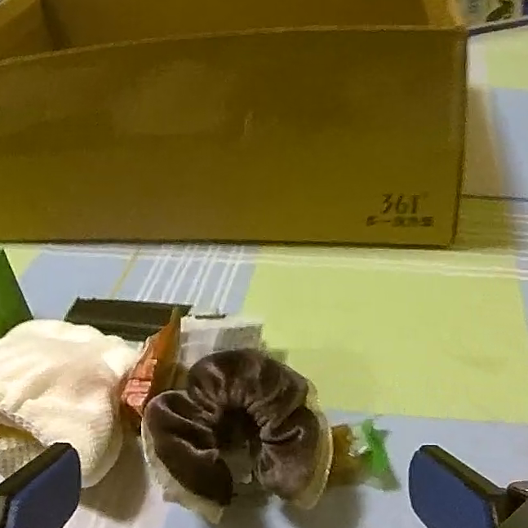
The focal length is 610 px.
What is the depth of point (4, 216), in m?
0.38
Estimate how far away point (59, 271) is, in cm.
36.3
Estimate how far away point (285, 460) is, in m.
0.20
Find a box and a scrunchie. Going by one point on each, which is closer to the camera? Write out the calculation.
Box: pixel (279, 94), depth ~ 28.2 cm
Scrunchie: pixel (243, 403), depth ~ 20.5 cm
Comparison: 20.5 < 28.2
Closer: scrunchie
